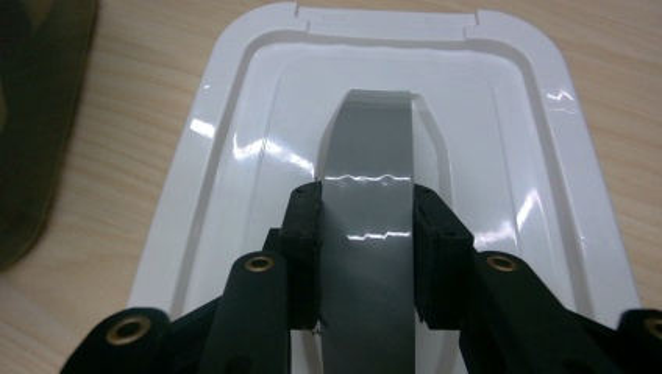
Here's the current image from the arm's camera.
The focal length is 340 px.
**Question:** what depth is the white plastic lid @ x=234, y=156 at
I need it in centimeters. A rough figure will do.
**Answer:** Approx. 17 centimeters

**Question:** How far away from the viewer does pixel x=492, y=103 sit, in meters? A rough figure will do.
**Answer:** Approx. 0.18 meters

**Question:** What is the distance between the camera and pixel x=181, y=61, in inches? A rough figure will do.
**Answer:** Approx. 8 inches

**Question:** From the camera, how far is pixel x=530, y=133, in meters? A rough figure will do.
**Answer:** Approx. 0.17 meters

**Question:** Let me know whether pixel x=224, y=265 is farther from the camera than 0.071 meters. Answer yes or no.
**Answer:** Yes

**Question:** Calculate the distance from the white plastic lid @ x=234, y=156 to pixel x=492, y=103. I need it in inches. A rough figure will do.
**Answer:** Approx. 5 inches

